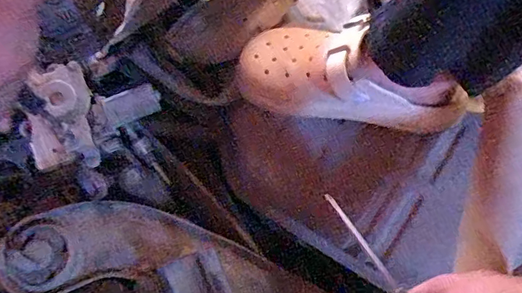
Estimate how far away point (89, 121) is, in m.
0.538
